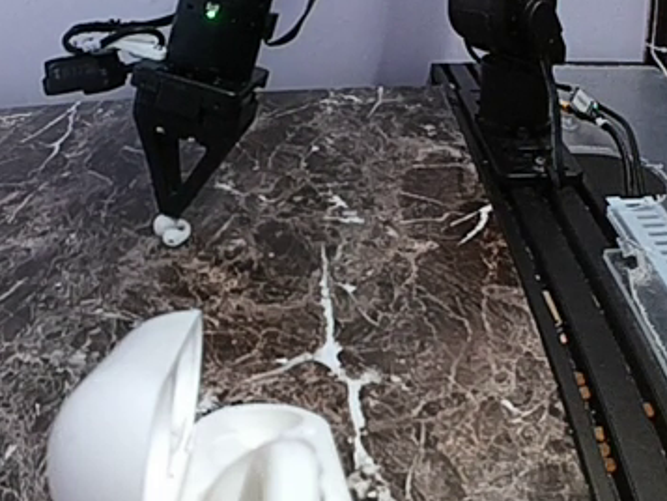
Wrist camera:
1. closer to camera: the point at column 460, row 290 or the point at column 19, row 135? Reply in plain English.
The point at column 460, row 290, by the look of it.
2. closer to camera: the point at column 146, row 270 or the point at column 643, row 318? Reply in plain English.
The point at column 643, row 318, by the look of it.
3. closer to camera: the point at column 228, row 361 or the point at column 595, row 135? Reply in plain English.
The point at column 228, row 361, by the look of it.
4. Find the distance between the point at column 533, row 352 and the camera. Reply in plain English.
31.7 cm from the camera.
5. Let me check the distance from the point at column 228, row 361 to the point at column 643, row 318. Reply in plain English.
Estimated: 22.4 cm.
